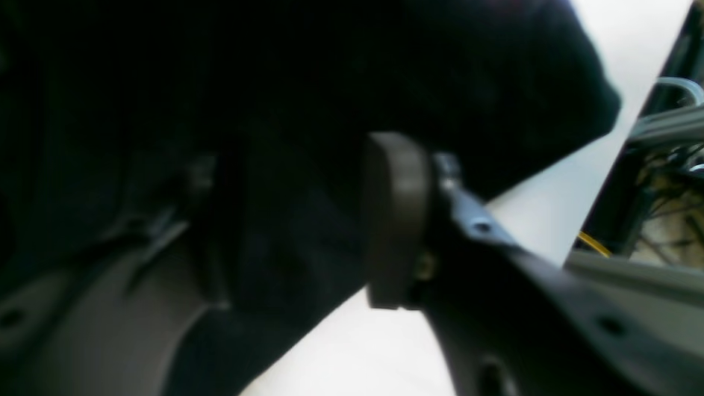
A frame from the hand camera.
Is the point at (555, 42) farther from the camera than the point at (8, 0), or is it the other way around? point at (555, 42)
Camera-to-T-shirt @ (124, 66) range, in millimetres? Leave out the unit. 161
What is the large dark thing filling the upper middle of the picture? It is a piece of dark cloth, possibly a garment.
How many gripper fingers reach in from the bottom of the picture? Two gripper fingers reach in from the bottom.
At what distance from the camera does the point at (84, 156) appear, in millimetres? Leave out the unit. 160
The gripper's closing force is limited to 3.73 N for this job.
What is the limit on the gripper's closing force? The closing force is limited to 3.73 N.
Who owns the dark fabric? Can't tell from the photo.
